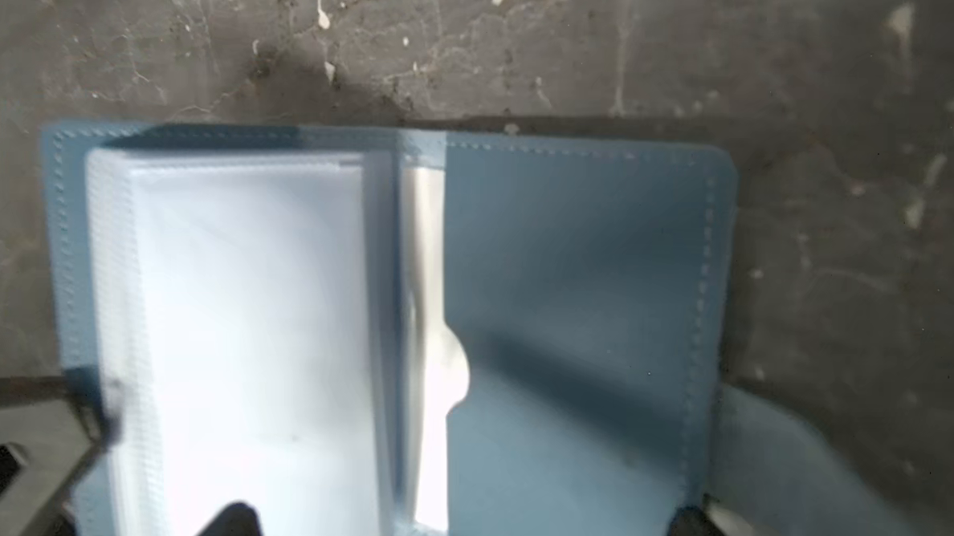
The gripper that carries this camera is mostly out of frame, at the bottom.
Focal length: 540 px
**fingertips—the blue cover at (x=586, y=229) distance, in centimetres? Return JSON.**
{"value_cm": 5.5}

